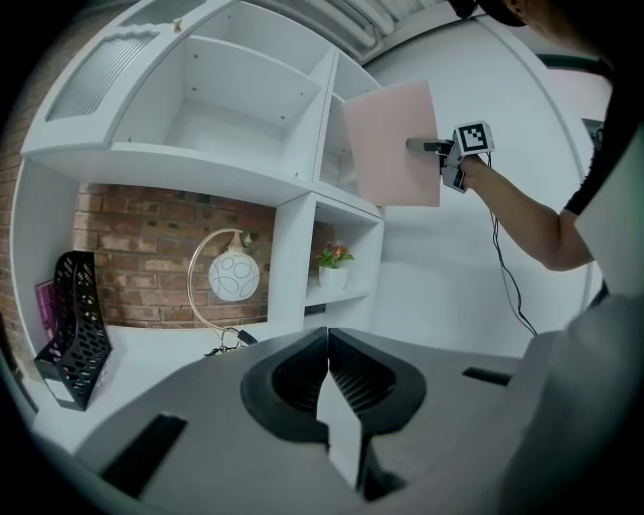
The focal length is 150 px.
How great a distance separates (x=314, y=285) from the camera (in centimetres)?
47.7

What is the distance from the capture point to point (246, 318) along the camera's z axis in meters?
0.551

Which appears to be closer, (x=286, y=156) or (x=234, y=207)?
(x=286, y=156)

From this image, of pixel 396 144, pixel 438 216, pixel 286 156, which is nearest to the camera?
pixel 396 144

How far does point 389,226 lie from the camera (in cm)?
63.4

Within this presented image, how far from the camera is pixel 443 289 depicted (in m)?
0.454

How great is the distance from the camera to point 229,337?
0.425m

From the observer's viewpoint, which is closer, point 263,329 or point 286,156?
point 286,156

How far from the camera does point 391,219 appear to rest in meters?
0.628

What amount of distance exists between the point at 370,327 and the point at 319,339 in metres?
0.693

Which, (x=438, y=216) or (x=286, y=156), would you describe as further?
(x=438, y=216)

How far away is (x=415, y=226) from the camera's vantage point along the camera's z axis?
54.9cm

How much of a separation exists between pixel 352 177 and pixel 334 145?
0.532ft

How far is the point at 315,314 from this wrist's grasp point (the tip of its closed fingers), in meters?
0.587

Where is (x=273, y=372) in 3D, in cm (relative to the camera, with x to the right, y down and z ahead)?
(-1.9, 4.5, 4.8)

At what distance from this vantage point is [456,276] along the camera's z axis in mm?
424

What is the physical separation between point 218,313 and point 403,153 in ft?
2.571

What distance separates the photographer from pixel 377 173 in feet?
1.310

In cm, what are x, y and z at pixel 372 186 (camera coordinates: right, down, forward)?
(15.0, -21.3, 42.9)

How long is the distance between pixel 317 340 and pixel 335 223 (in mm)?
571

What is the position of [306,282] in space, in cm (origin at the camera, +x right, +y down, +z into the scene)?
(-3.9, 5.9, 33.7)

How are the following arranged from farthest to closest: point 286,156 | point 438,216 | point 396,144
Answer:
point 438,216, point 286,156, point 396,144

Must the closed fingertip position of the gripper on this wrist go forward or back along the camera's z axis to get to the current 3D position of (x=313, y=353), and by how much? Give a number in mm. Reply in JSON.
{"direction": "back", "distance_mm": 30}

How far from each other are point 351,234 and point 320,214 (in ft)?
0.539

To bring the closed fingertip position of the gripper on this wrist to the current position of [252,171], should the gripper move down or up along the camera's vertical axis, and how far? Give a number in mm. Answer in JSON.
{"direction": "up", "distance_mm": 207}

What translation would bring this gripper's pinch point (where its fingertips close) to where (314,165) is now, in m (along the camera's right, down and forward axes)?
(-0.029, -0.259, 0.203)

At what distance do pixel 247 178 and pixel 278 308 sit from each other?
35.4cm
